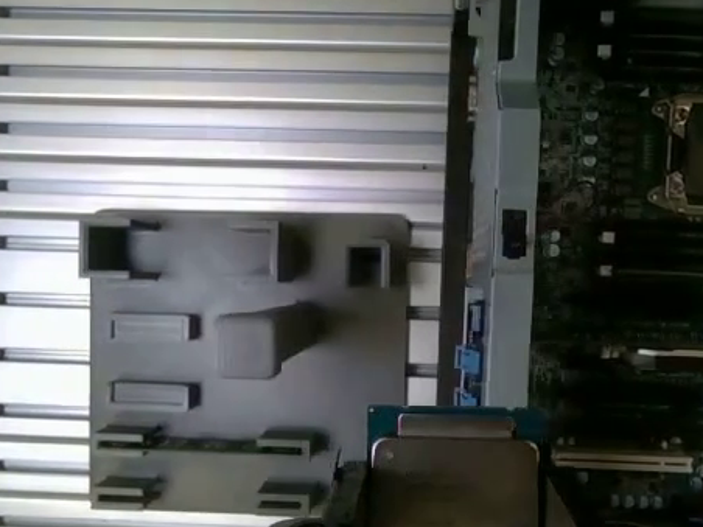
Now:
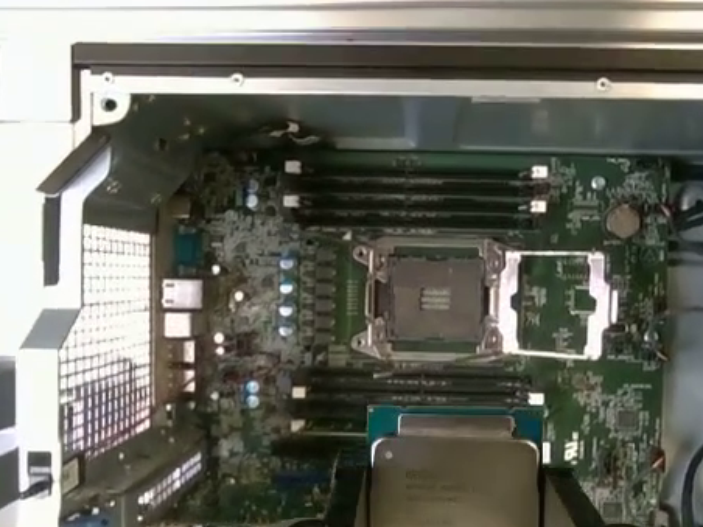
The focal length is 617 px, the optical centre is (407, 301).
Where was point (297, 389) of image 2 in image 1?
[607, 234]
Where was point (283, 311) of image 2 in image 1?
[587, 161]
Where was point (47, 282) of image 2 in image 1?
[501, 57]
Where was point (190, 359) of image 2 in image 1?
hidden
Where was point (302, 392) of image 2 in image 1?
[612, 237]
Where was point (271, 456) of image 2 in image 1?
[562, 308]
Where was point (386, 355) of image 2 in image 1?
[681, 208]
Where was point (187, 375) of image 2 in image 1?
hidden
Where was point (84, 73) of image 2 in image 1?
out of view
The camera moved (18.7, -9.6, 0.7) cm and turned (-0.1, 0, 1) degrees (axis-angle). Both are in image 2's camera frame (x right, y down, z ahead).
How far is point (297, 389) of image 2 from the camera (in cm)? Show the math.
In image 1: (607, 234)
Lens distortion: small
Corrected for the turn = (607, 234) rotated by (0.1, 0, -1) degrees = (606, 229)
Parallax in x = 606 - 297 = 309 px
Pixels from centre = 606 - 407 = 199 px
Depth = (focal length * move right - pixels from centre * move ahead) / parallax = (617 * 18.7 - 199 * 0.7) / 309 = (11537.9 - 139.3) / 309 = 11398.6 / 309 = 36.9 cm
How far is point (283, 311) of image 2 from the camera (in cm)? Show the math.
In image 1: (587, 161)
Lens distortion: small
Corrected for the turn = (587, 161) rotated by (0.1, 0, -1) degrees = (585, 157)
Parallax in x = 585 - 283 = 302 px
Pixels from centre = 585 - 407 = 178 px
Depth = (focal length * move right - pixels from centre * move ahead) / parallax = (617 * 18.7 - 178 * 0.7) / 302 = (11537.9 - 124.6) / 302 = 11413.3 / 302 = 37.8 cm
